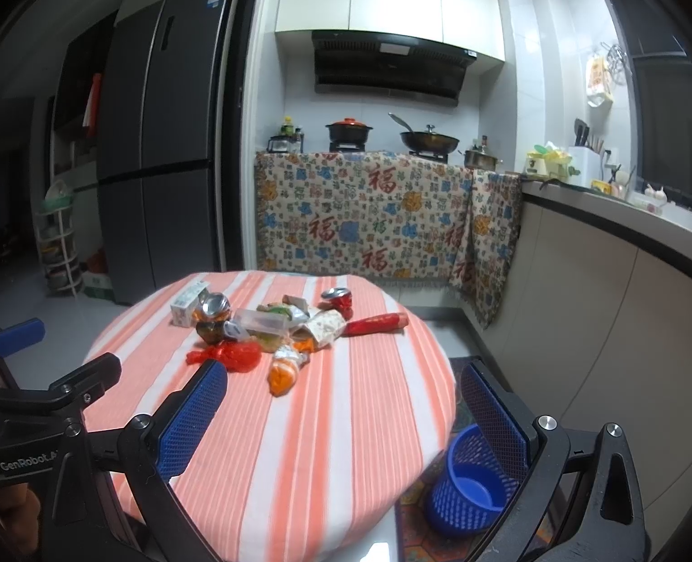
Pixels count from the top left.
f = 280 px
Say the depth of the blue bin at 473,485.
Estimated at 21 inches.
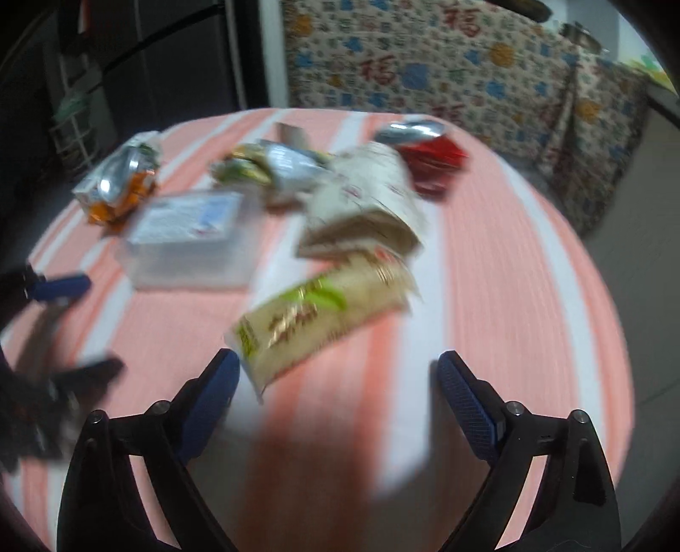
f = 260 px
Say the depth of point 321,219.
Estimated at 5 inches.
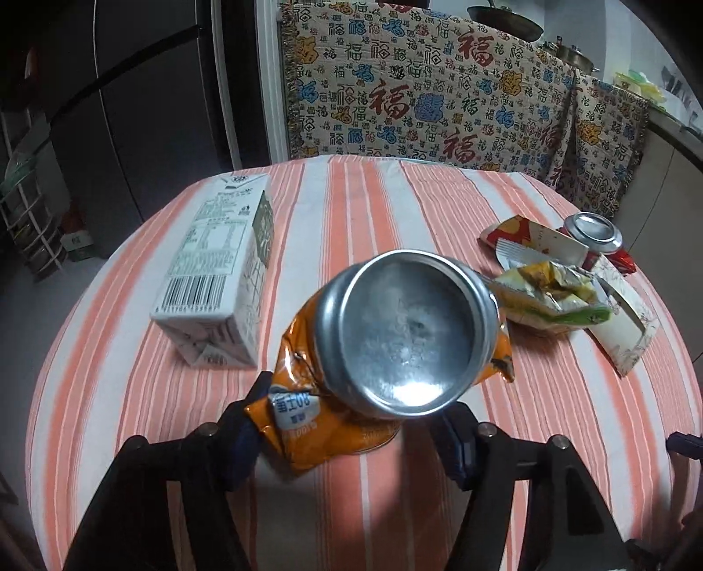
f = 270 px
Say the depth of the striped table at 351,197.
Estimated at 9 inches.
